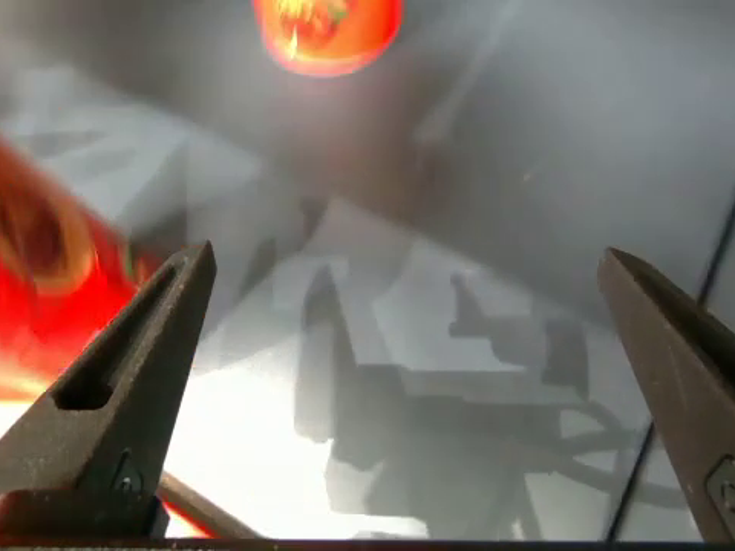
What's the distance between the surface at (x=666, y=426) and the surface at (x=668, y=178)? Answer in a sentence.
The distance is about 13.8 centimetres.
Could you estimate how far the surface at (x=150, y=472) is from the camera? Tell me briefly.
Close to 8.6 centimetres.
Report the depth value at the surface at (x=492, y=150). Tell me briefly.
Roughly 20.7 centimetres.
